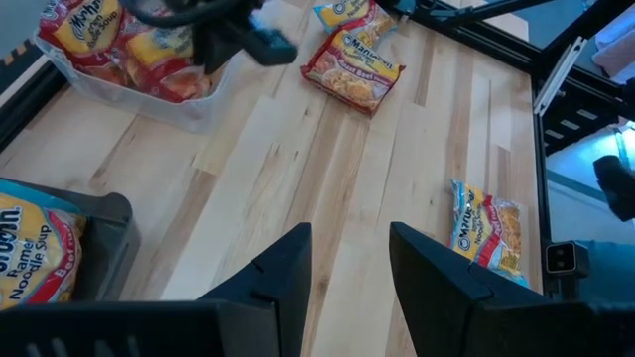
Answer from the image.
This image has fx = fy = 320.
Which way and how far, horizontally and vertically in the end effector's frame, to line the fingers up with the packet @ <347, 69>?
right: 31 millimetres and up: 48 millimetres
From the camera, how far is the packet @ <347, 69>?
506 millimetres
